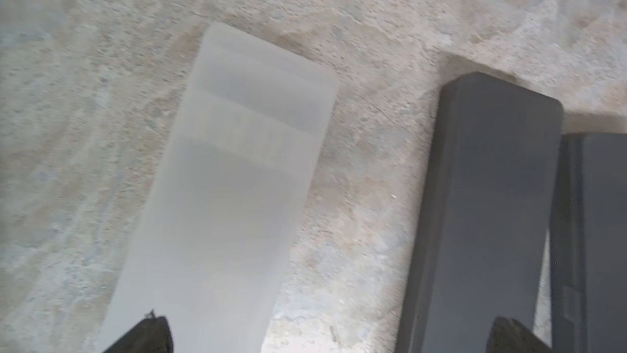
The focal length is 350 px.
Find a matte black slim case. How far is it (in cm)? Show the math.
Position in the image: (498, 124)
Edge pixels: (414, 247), (539, 270)
Apparent size = sqrt((539 - 414)**2 + (270 - 247)**2) = 127 px
Physical size ~ 6.9 cm
Depth = focal length * physical size / apparent size = 350 * 6.9 / 127 = 19.0 cm
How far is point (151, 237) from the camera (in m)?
0.146
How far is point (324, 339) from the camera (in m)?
0.183
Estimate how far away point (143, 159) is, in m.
0.167
